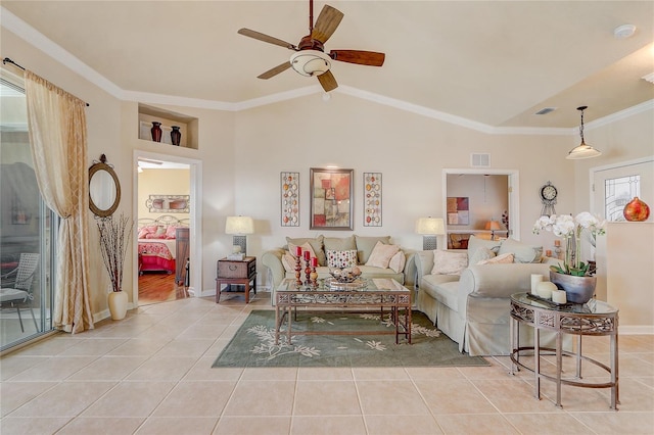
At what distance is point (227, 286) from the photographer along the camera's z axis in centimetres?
521

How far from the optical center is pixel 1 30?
2762 mm

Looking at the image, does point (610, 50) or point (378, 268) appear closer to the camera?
point (610, 50)

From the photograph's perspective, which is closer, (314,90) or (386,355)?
(386,355)

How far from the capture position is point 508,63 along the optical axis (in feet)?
11.8

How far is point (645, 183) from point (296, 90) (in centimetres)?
539

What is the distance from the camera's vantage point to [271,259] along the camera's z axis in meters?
4.54

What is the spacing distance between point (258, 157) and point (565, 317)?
4.69 meters

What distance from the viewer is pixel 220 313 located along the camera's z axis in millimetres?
4180

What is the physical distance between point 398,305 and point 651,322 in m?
2.97

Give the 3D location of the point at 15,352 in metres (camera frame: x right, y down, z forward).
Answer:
(-2.92, 1.27, 2.90)

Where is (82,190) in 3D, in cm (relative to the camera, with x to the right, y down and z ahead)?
(-282, -31, 357)

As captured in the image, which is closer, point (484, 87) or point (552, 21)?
point (552, 21)

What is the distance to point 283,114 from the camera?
5.46 meters

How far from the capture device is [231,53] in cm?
398

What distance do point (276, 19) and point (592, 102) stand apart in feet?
14.6

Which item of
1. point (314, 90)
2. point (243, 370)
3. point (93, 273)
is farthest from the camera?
point (314, 90)

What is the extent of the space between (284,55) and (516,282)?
3.90 metres

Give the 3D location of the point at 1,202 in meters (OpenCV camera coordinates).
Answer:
(-3.09, -0.14, 2.93)

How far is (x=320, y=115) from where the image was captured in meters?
5.49

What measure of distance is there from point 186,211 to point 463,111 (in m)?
7.35

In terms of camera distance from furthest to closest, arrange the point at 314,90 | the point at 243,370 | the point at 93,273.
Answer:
the point at 314,90 → the point at 93,273 → the point at 243,370

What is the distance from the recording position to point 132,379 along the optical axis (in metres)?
2.45
